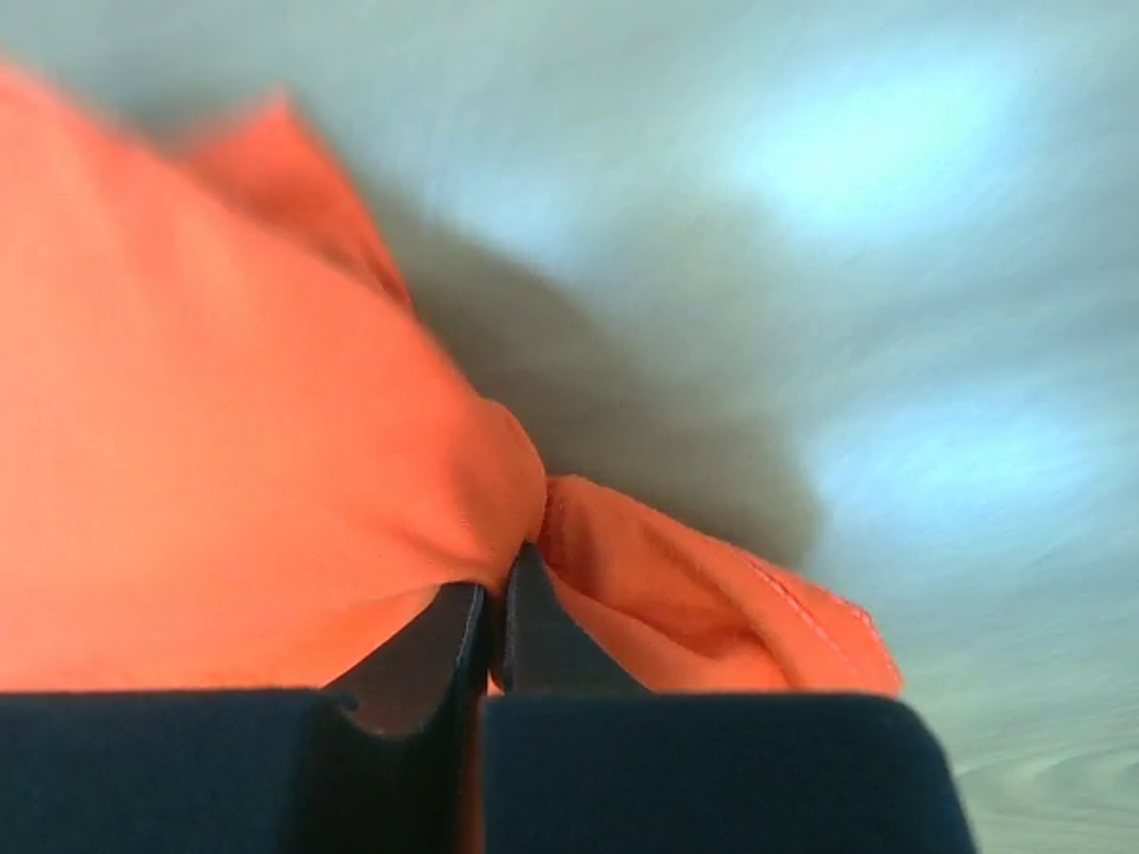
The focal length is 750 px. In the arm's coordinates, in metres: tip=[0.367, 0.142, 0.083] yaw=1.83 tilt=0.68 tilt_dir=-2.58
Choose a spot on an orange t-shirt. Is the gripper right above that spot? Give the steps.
Orange t-shirt: pixel (163, 440)
Where the gripper would land: (536, 517)
Offset right in the picture ~ -0.115 m
Offset up in the picture ~ 0.011 m
Picture right, in the arm's axes = (cos(yaw), sin(yaw)) = (cos(1.83), sin(1.83)) = (-0.256, 0.967)
Picture up, in the arm's axes = (-sin(yaw), cos(yaw)) = (-0.967, -0.256)
Move = offset right * picture right + offset up * picture up = -0.115 * (-0.256, 0.967) + 0.011 * (-0.967, -0.256) = (0.019, -0.114) m
Target = tip + move = (0.367, 0.142) + (0.019, -0.114) = (0.386, 0.028) m
Length of the move = sqrt(0.019**2 + (-0.114)**2) = 0.116 m
Lined up (within 0.02 m)? 0.116 >= 0.02, so no
